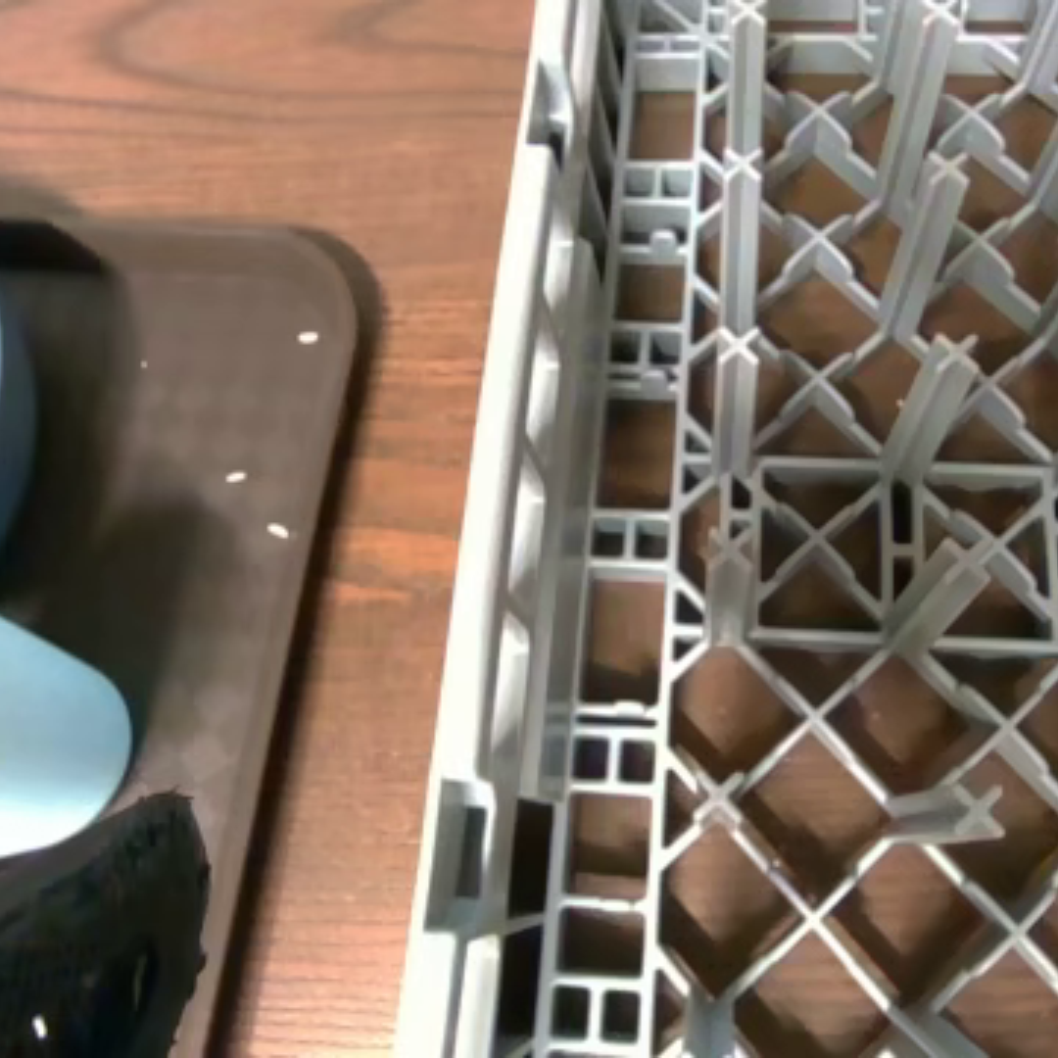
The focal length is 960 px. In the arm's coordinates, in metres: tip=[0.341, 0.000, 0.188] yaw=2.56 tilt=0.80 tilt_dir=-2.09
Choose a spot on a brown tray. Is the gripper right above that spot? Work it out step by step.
Brown tray: pixel (183, 321)
Going straight down, the gripper lands at: (701, 887)
Gap right in the image ≈ -0.187 m
Gap up in the image ≈ 0.191 m
Image right, in the arm's axes = (cos(yaw), sin(yaw)) = (cos(2.56), sin(2.56)) = (-0.836, 0.549)
Image up, in the arm's axes = (-sin(yaw), cos(yaw)) = (-0.549, -0.836)
Move = gap right × image right + gap up × image up = -0.187 × (-0.836, 0.549) + 0.191 × (-0.549, -0.836) = (0.051, -0.262) m
New position = tip + move = (0.341, 0.000) + (0.051, -0.262) = (0.392, -0.262) m
Length of the move = √(0.051² + (-0.262)²) = 0.267 m
Lined up (within 0.02 m)? 0.267 ≥ 0.02, so no
